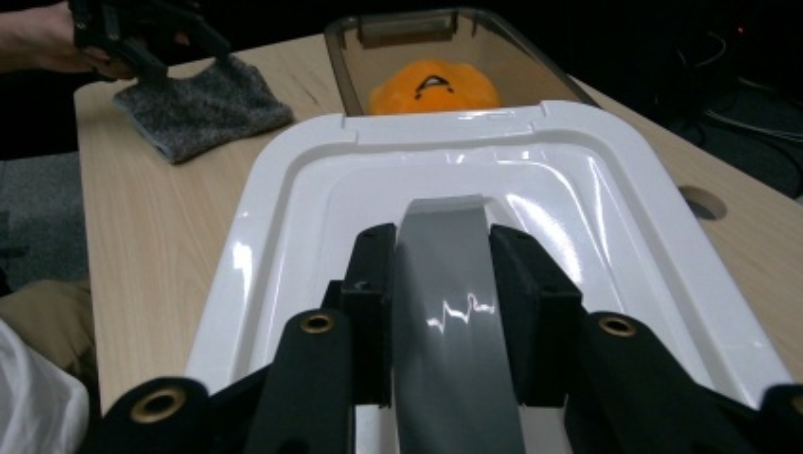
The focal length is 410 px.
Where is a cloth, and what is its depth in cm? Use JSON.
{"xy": [196, 112], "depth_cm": 44.1}
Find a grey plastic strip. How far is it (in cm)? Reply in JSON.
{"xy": [453, 384], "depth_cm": 7.1}
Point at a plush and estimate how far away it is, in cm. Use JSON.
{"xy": [436, 86], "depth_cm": 32.4}
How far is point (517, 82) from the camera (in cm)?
36.3
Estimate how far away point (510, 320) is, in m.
0.080
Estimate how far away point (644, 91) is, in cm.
157.4
